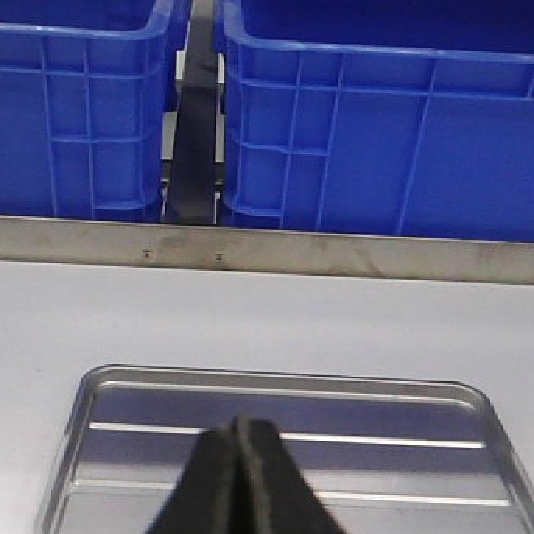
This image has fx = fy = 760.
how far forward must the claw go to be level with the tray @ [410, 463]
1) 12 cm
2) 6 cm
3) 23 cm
3
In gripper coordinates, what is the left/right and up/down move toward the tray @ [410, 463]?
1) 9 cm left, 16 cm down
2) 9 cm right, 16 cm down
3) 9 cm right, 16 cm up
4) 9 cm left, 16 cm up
2
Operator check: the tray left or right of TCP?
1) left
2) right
2
